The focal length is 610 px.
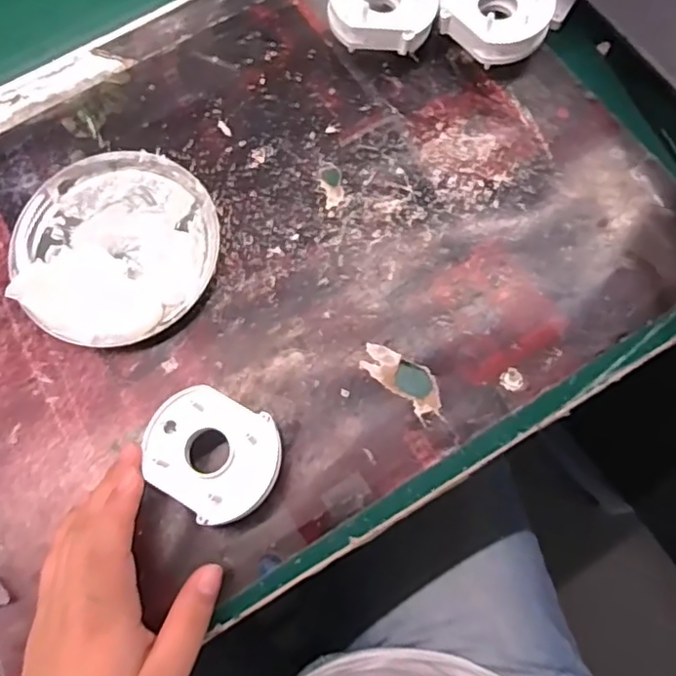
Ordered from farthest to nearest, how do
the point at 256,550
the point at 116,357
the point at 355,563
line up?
the point at 355,563
the point at 116,357
the point at 256,550

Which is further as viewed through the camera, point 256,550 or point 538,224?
point 538,224

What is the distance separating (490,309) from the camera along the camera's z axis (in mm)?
364

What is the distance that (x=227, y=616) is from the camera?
1.049 ft

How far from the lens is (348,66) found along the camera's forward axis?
41.8 cm

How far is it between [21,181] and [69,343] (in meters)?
0.124

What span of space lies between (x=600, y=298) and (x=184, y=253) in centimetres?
25.5

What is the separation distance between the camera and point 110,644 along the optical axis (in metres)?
0.269

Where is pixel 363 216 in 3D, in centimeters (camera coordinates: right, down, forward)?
(1.6, -7.8, 38.2)

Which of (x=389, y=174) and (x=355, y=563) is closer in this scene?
(x=389, y=174)

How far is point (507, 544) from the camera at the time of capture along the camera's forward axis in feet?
1.709

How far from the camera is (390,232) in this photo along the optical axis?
38.0 centimetres

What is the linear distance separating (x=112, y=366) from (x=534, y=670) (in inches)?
14.92

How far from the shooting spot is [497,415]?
1.138 ft

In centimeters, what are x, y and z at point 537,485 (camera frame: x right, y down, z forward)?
(31.9, 23.5, 99.3)

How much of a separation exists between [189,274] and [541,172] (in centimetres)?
23.4

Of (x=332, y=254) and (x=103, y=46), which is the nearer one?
(x=332, y=254)

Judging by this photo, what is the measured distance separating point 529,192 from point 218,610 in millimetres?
306

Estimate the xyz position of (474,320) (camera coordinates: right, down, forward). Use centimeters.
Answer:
(8.0, -1.1, 36.2)

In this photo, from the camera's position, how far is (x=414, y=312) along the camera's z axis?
36.6cm

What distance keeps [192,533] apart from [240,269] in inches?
6.20

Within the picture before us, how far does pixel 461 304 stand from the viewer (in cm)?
36.6

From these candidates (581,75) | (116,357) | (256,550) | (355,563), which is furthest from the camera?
(355,563)
